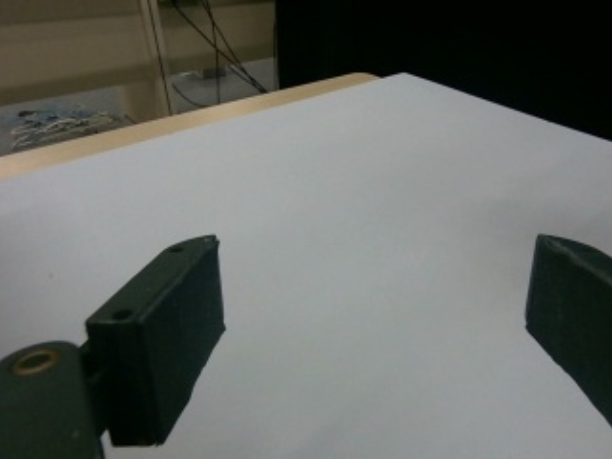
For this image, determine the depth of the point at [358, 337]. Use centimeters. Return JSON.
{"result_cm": 25.2}
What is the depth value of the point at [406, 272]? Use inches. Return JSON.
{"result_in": 11.7}
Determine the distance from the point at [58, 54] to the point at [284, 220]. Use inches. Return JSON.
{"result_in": 58.8}
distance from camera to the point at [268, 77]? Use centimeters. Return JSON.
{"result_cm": 206.3}
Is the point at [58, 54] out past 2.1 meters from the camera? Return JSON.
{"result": false}
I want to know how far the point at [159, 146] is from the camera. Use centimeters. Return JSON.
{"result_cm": 44.7}
